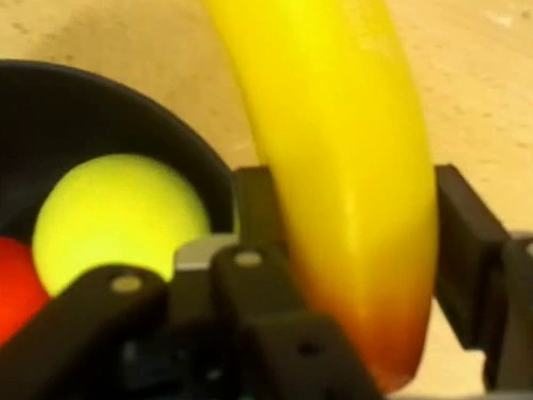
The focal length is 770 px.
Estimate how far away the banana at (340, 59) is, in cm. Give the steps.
Real span ≈ 3.3 cm
Opposite edges: (245, 102), (398, 34)
Apparent span = sqrt((398 - 245)^2 + (102 - 34)^2) = 167 px
Depth = focal length * real span / apparent span = 770 * 3.3 / 167 = 15.2 cm
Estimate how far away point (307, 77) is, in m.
0.15
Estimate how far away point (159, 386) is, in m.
0.12
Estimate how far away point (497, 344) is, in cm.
13.5
